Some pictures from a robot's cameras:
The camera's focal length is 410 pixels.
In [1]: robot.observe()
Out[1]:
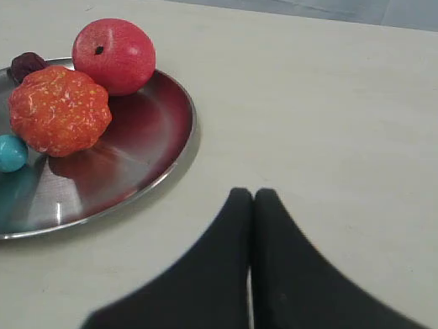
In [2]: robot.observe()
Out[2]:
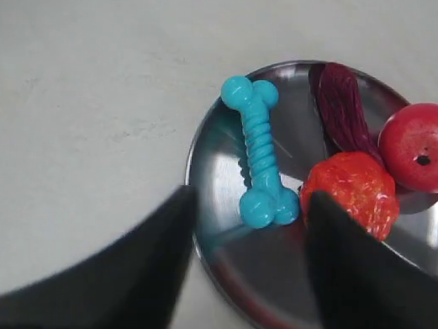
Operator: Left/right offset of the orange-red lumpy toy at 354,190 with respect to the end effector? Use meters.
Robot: Right: 0.089 meters
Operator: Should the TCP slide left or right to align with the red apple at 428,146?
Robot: Right
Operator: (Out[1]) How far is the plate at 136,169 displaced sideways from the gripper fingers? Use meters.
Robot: Left: 0.096 meters
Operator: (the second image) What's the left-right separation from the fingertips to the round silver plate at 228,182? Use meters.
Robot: Left: 0.013 meters
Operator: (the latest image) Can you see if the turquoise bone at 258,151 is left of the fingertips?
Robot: No
